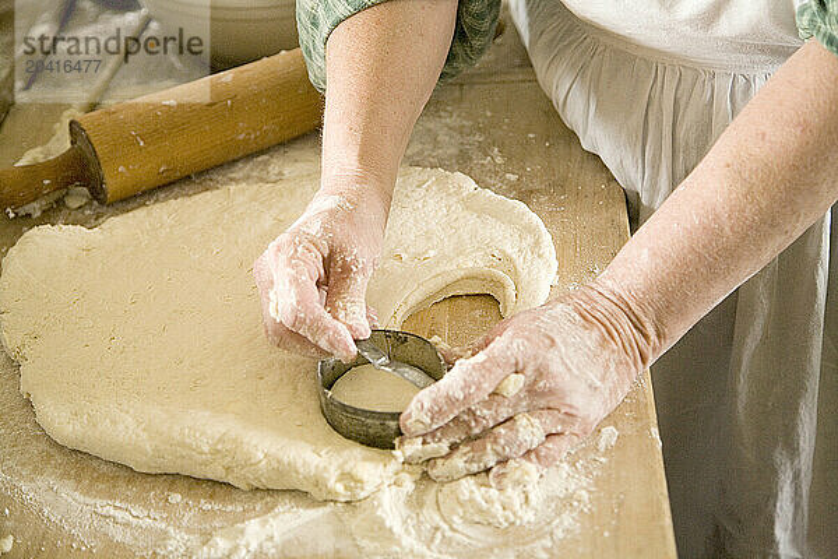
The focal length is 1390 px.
The segment joining the spot at (606, 424) and the metal biscuit cutter at (383, 358) has a length of 13.1 centimetres.
Relative to the camera, the metal biscuit cutter at (383, 358) sits at a depth of 78.6 centimetres.
Looking at the spot at (190, 190) and the spot at (606, 424), the one further back is the spot at (190, 190).
The distance of the spot at (190, 190) from the spot at (826, 99) is about 48.2 centimetres.
The camera sees the spot at (826, 99) at a depth of 72.6 centimetres.
The spot at (618, 473) lies at roughly 75.1 centimetres from the camera.
